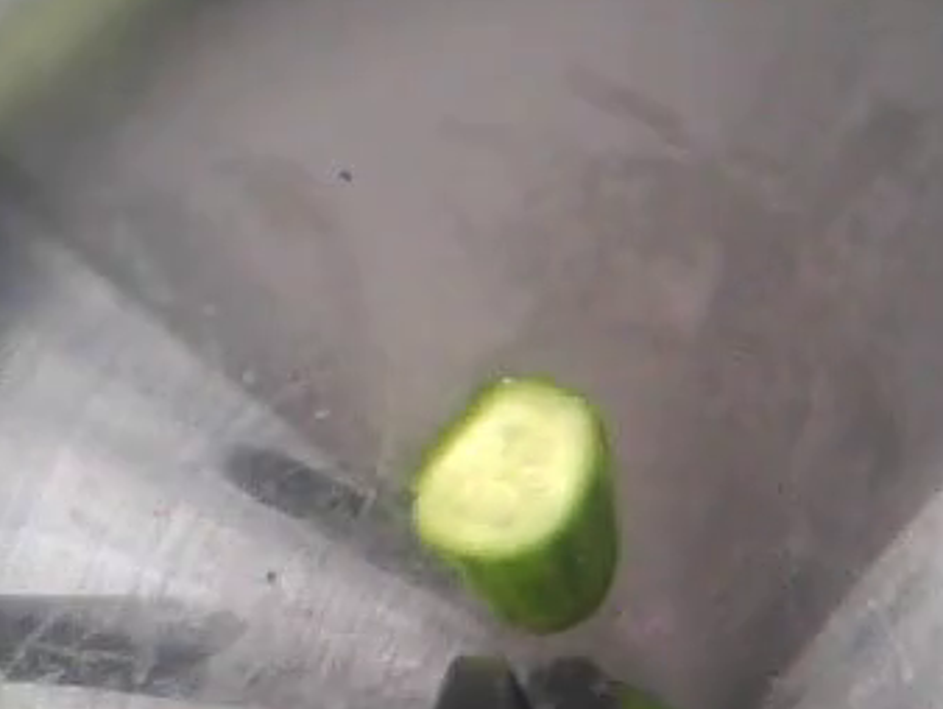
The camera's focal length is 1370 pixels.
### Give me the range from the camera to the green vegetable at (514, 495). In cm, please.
Roughly 15.6 cm from the viewpoint.

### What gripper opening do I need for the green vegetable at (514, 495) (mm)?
27 mm wide.

